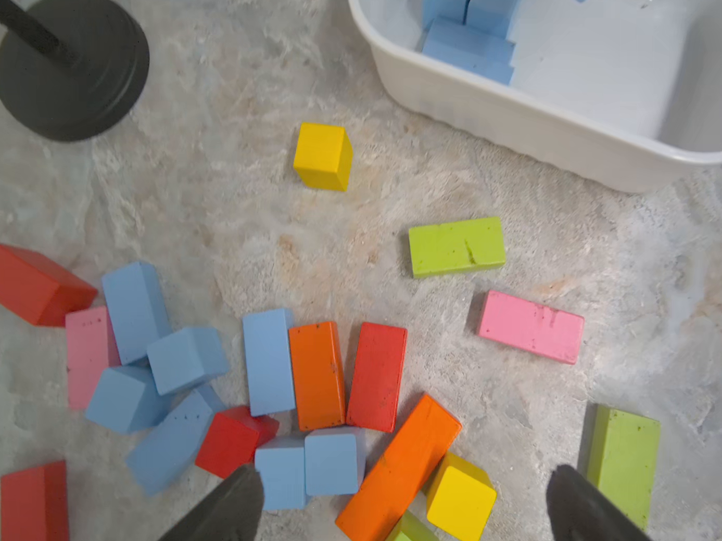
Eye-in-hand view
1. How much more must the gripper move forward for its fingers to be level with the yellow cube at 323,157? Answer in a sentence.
Only counting the approach direction, the yellow cube at 323,157 is forward of the fingertip plane by 6.5 inches.
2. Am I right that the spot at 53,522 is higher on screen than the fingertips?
No.
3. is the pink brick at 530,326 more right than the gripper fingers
Yes
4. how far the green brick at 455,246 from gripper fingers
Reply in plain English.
Straight-line range from the fingertips to the green brick at 455,246: 5.7 inches.
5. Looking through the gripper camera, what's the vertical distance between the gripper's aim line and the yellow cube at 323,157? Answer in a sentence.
To line the gripper up with the yellow cube at 323,157 in its own frame, it must move 2.1 inches up.
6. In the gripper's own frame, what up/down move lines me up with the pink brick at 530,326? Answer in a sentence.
In gripper coordinates, the vertical correction needed to align with the pink brick at 530,326 is 1.2 inches down.
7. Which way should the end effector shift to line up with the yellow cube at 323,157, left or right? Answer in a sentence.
Measured against the claw, the yellow cube at 323,157 lies left.
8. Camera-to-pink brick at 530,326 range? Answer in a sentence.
Seen from the camera, the pink brick at 530,326 lies at a depth of 8.3 inches.
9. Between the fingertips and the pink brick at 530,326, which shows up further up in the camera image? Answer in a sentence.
In the camera image, the pink brick at 530,326 appears further up.
